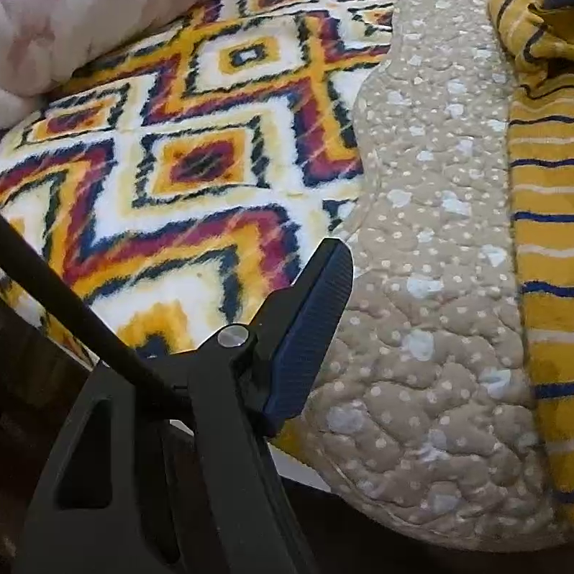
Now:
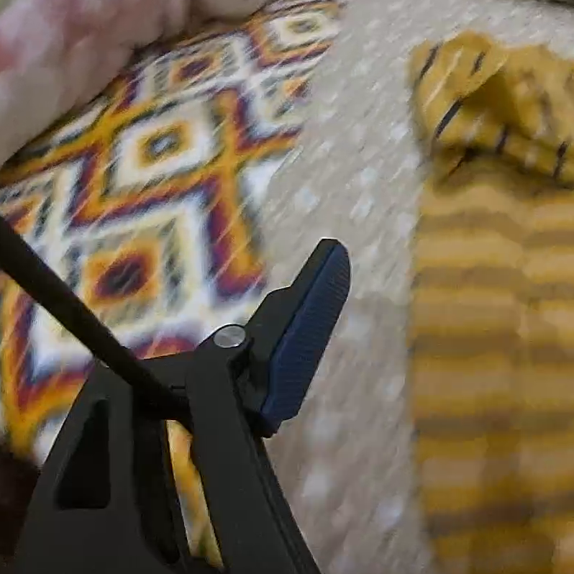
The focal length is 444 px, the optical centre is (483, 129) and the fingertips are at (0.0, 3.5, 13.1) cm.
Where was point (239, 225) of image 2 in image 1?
[330, 121]
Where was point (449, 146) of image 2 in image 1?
[539, 58]
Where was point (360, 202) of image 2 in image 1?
[451, 106]
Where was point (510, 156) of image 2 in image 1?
out of view
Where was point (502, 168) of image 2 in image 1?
out of view
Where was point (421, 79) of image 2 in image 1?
[501, 13]
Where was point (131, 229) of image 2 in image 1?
[213, 123]
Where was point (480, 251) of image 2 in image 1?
[571, 149]
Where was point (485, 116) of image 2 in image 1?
[568, 40]
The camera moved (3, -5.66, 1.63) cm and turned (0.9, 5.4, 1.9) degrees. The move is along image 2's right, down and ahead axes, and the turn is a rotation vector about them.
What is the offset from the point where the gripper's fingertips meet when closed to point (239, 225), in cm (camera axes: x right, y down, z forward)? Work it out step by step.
Match in image 1: (330, 121)
Lens distortion: too large to triangulate
Depth ≈ 23.9 cm
Right of the camera ≈ -15.0 cm
Down from the camera ≈ 5.9 cm
Offset = (right, down, depth) - fingertips = (-15.0, 5.9, 23.9) - (0.0, 3.5, 13.1) = (-15.0, 2.4, 10.8) cm
If I closed now, would that point be between the fingertips? no
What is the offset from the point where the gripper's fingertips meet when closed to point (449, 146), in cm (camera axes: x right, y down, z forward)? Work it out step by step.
Match in image 1: (539, 58)
Lens distortion: small
With the camera's turn undone = (539, 58) rotated by (-0.9, -5.4, -1.9) degrees = (495, 65)
Disparity in y = 65 - 146 = -81 px
Pixels from centre = 65 - 129 = -64 px
Depth = (focal length · move down - pixels from centre · move ahead) / disparity = (444 · (-5.66) - (-64) · 1.63) / (-81) = (-2513.04 - (-104.32)) / (-81) = -2408.72 / (-81) = 29.7 cm
Right of the camera = (x - centre x) · depth / focal length = (449 - 483) · 29.7 / 444 = -2.3 cm
Down from the camera = (y - centre y) · depth / focal length = (146 - 129) · 29.7 / 444 = 1.1 cm
Offset = (right, down, depth) - fingertips = (-2.3, 1.1, 29.7) - (0.0, 3.5, 13.1) = (-2.3, -2.4, 16.6) cm
If I closed now, would that point be between the fingertips? no
